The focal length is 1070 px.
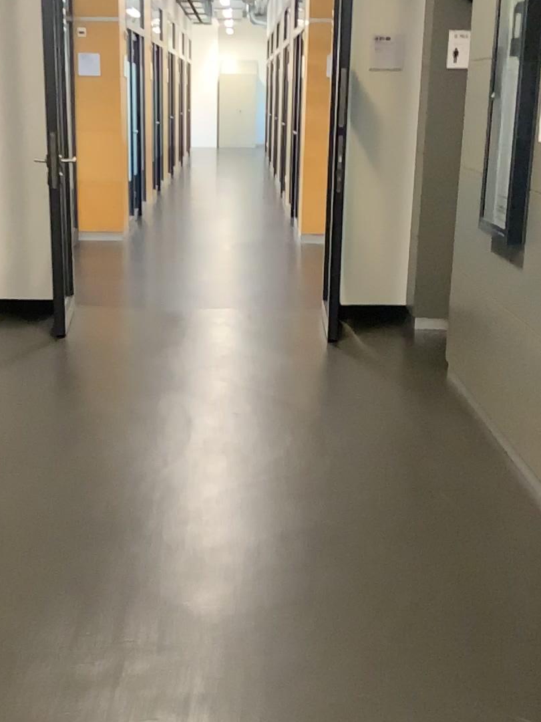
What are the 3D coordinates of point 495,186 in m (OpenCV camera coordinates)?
(0.94, -0.73, 4.55)

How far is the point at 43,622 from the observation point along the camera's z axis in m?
2.95

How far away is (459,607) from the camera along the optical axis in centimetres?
312

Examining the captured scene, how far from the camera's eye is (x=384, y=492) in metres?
4.02

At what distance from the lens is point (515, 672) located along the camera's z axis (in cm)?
278

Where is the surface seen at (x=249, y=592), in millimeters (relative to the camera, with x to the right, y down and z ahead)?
(-63, 693, 3176)

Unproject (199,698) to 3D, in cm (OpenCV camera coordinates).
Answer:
(-18, 83, 261)

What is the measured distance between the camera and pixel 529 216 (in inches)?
162

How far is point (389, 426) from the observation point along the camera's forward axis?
4.78 m

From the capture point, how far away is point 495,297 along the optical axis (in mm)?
4545

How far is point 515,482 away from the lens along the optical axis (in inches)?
162

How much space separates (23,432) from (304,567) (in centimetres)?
172

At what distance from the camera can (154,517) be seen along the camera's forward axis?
12.2 ft
